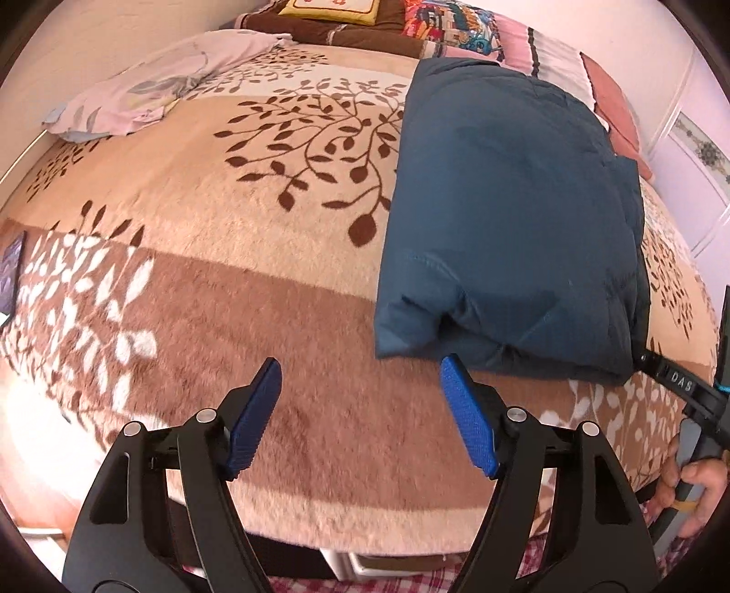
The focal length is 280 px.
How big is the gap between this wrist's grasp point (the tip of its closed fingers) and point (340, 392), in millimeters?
41

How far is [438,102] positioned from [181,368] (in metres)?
0.258

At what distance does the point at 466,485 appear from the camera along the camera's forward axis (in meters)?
0.140

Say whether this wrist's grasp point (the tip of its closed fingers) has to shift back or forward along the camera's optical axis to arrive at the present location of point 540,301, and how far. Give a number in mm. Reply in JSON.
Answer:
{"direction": "back", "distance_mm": 20}

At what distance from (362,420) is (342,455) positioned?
25 millimetres

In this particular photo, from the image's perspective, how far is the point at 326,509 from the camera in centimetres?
12.6

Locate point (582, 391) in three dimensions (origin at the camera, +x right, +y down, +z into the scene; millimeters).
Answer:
(193, 87, 174)

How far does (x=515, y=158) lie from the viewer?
12.7cm

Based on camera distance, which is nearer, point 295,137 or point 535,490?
point 535,490

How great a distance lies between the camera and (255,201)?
0.715 feet

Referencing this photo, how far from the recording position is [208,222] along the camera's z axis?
7.94 inches

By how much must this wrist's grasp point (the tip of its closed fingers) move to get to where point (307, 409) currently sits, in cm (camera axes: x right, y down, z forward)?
(-3.1, 3.5, 2.2)

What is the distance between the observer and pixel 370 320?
0.597ft

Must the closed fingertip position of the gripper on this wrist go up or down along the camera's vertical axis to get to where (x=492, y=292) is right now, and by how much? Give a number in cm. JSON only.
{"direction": "up", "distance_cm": 3.5}

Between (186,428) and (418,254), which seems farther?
(418,254)

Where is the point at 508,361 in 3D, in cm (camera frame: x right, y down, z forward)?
(8.9, 4.2, 14.8)

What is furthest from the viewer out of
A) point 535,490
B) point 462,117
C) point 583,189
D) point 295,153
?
point 295,153

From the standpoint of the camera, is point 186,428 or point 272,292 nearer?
point 186,428

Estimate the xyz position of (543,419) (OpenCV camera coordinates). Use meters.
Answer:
(0.139, 0.097, 0.163)

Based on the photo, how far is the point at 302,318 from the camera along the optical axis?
177 millimetres

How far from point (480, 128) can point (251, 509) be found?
0.269 meters

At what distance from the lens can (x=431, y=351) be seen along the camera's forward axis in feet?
0.483

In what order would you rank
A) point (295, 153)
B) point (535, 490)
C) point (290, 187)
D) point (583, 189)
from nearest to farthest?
point (535, 490)
point (583, 189)
point (290, 187)
point (295, 153)

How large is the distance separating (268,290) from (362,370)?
0.267ft

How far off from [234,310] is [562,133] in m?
0.262

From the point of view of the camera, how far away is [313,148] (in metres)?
0.269

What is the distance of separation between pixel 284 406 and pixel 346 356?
5.0cm
